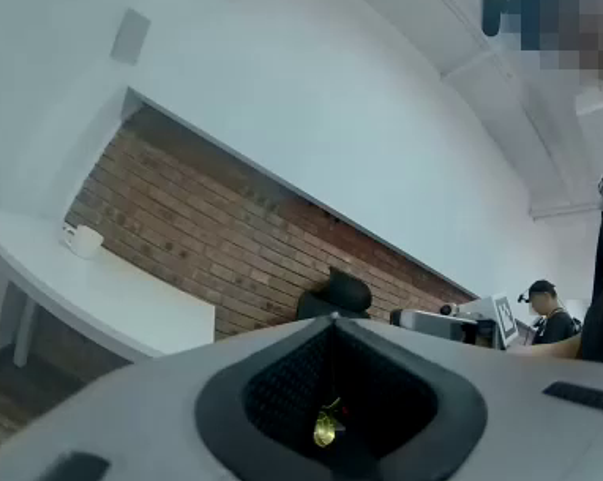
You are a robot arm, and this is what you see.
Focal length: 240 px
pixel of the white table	(125, 298)
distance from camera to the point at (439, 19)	121.9 centimetres.
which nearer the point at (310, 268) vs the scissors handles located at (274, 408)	Not in frame.
